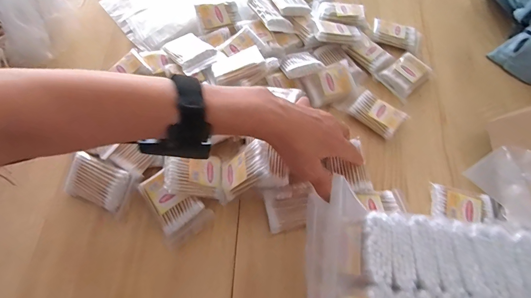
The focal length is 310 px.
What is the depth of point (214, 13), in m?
0.507
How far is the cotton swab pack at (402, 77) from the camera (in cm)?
50.0
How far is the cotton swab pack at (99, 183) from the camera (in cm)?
38.4
